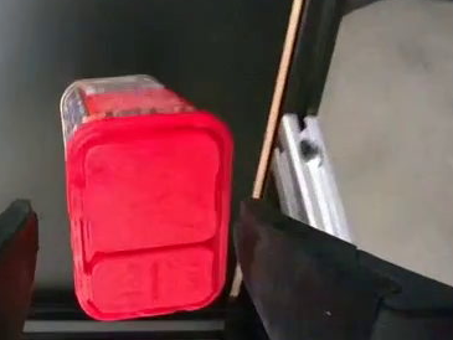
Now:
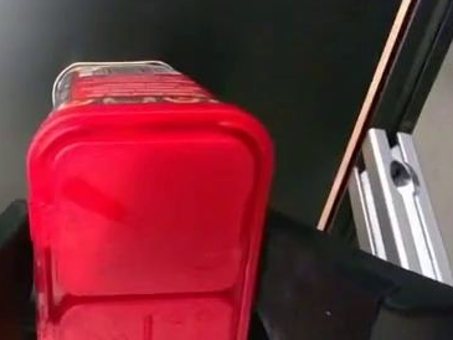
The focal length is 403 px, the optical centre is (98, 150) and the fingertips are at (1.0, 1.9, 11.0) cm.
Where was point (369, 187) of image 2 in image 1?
[286, 161]
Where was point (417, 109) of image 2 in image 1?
[318, 96]
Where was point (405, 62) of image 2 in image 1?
[303, 59]
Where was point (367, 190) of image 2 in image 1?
[285, 163]
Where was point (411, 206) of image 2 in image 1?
[317, 176]
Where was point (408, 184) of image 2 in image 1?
[315, 158]
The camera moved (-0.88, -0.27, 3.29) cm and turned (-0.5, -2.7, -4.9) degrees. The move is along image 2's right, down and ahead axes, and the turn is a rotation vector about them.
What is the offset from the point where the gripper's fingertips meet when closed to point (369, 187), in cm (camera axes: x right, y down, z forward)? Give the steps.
Match in image 1: (286, 161)
Lens distortion: small
With the camera's turn undone = (286, 161) rotated by (0.5, 2.7, 4.9) degrees = (308, 175)
Parallax in x = 308 - 369 = -61 px
Pixels from centre = 308 - 98 = 210 px
Depth = (focal length * move right - pixels from centre * move ahead) / parallax = (403 * (-0.88) - 210 * 3.29) / (-61) = (-354.64 - 690.9) / (-61) = -1045.54 / (-61) = 17.1 cm
Right of the camera = (x - centre x) * depth / focal length = (369 - 98) * 17.1 / 403 = 11.5 cm
Down from the camera = (y - centre y) * depth / focal length = (187 - 150) * 17.1 / 403 = 1.6 cm
Offset = (right, down, depth) - fingertips = (11.5, 1.6, 17.1) - (1.0, 1.9, 11.0) = (10.5, -0.3, 6.1) cm
If I closed now, would that point be between the fingertips? no
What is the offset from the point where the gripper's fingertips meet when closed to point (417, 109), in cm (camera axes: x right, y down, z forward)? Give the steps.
Match in image 1: (318, 96)
Lens distortion: small
With the camera's turn undone = (318, 96) rotated by (0.5, 2.7, 4.9) degrees = (348, 111)
Parallax in x = 348 - 417 = -69 px
Pixels from centre = 348 - 98 = 250 px
Depth = (focal length * move right - pixels from centre * move ahead) / parallax = (403 * (-0.88) - 250 * 3.29) / (-69) = (-354.64 - 822.5) / (-69) = -1177.14 / (-69) = 17.1 cm
Right of the camera ~ 13.8 cm
Down from the camera ~ -1.8 cm
Offset = (right, down, depth) - fingertips = (13.8, -1.8, 17.1) - (1.0, 1.9, 11.0) = (12.8, -3.7, 6.1) cm
If I closed now, would that point be between the fingertips? no
